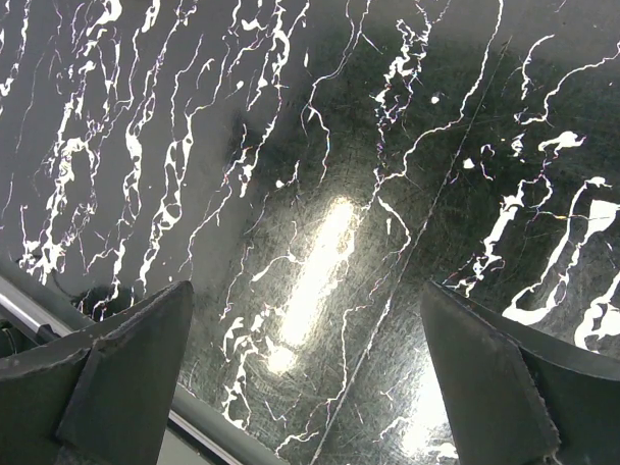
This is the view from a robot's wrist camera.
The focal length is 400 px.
**I want to know how far the spot at (13, 200) is from the camera.**
approx. 43.8 cm

**Checking: how far is the spot at (566, 112) from my camera right now?**
approx. 23.6 cm

**Which is at less depth: the spot at (336, 91) or the spot at (552, 423)?**
the spot at (552, 423)

**What distance separates the spot at (190, 38) from the camera?**
approx. 34.5 cm

